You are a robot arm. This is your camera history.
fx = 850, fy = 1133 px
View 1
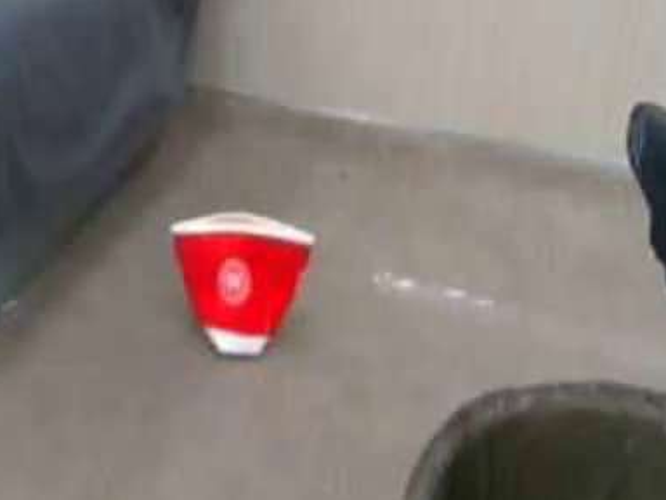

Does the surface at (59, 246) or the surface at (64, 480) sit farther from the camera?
the surface at (59, 246)
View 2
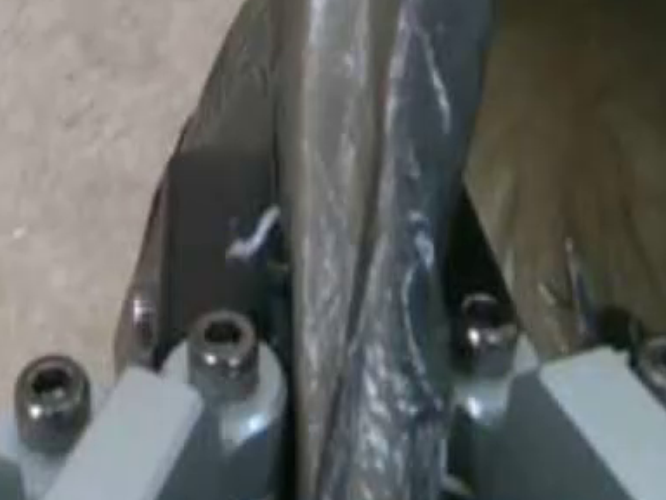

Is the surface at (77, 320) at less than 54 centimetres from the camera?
yep
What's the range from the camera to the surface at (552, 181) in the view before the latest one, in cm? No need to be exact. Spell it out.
one hundred thirty-six centimetres
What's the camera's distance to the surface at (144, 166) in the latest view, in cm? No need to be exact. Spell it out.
thirty-seven centimetres
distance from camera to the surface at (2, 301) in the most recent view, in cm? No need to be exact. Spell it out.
thirty-two centimetres
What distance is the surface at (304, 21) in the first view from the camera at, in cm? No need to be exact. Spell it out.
one hundred forty centimetres
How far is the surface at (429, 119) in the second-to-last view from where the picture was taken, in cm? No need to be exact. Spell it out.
one hundred forty-three centimetres
